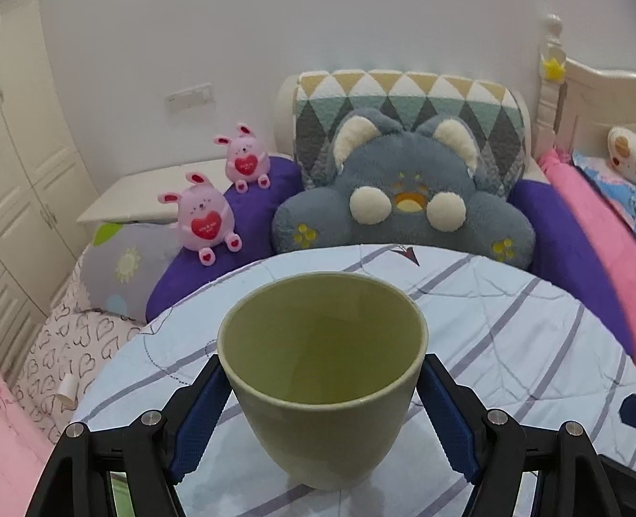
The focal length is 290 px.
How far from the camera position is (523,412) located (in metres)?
0.143

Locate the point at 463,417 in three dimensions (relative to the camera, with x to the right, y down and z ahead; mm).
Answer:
(44, 47, 70)

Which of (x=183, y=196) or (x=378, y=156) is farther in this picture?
(x=378, y=156)

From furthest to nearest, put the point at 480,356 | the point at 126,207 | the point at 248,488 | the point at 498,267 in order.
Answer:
1. the point at 126,207
2. the point at 498,267
3. the point at 480,356
4. the point at 248,488

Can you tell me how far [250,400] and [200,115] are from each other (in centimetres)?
122.8

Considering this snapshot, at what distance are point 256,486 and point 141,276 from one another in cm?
80.7

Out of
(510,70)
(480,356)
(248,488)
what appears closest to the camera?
(248,488)

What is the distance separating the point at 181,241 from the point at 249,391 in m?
0.509

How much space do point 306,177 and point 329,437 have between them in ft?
2.669

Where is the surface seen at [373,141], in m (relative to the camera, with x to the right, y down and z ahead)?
(0.134, -0.287, 0.665)

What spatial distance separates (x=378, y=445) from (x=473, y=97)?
872 millimetres

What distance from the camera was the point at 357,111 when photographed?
695 millimetres

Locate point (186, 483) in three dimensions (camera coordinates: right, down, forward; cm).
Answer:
(-8.9, 14.6, 13.6)

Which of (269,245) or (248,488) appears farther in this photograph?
(269,245)

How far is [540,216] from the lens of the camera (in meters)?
0.527

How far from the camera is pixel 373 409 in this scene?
0.254 ft

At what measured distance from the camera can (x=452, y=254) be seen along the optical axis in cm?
26.6

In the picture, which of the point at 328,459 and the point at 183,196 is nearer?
the point at 328,459

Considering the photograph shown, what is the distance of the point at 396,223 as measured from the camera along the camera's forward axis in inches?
26.05

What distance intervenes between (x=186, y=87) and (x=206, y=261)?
2.908ft

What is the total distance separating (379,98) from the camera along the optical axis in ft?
2.325

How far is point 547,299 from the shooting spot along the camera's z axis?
207 mm

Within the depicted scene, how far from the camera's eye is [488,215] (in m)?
0.585
